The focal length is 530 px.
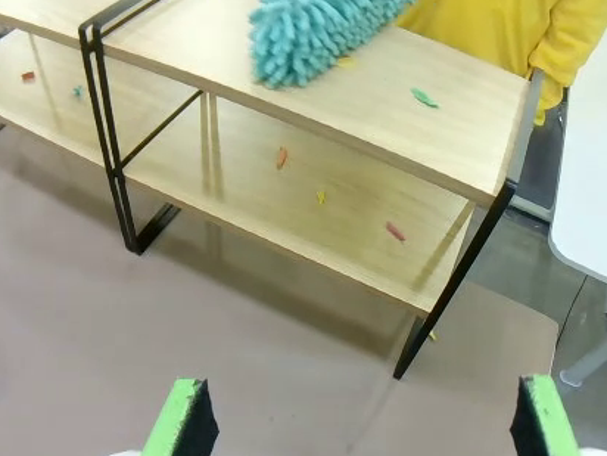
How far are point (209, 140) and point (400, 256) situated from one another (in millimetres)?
290

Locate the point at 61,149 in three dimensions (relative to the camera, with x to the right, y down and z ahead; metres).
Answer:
(-0.325, -0.106, 0.664)

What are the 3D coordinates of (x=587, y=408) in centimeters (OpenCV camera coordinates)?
(85.5, 54.4, 139.9)

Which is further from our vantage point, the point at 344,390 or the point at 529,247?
the point at 529,247

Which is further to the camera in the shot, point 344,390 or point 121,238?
point 121,238

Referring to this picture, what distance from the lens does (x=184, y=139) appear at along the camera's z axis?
68.5cm

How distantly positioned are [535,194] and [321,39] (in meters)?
1.626

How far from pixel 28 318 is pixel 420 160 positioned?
545 millimetres

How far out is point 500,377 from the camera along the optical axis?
2.086 ft

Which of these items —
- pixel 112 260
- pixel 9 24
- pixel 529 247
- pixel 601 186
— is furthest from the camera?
pixel 529 247

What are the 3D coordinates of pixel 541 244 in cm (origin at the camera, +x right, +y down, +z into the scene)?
(85.6, 5.4, 179.8)

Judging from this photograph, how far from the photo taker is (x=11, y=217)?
761 millimetres

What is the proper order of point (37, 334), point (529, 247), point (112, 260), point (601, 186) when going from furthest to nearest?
point (529, 247) → point (601, 186) → point (112, 260) → point (37, 334)

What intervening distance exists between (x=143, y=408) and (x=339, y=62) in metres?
0.434

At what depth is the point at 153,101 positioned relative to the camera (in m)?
0.729

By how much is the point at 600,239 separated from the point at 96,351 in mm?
799

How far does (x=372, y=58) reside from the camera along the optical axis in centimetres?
49.5

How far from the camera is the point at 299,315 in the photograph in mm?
684

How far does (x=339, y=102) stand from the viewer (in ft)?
1.452

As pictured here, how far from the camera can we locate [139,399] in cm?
58.9

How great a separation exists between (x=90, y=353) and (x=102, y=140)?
0.260 m

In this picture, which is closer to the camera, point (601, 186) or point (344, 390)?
point (344, 390)

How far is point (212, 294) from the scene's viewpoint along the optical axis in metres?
0.697
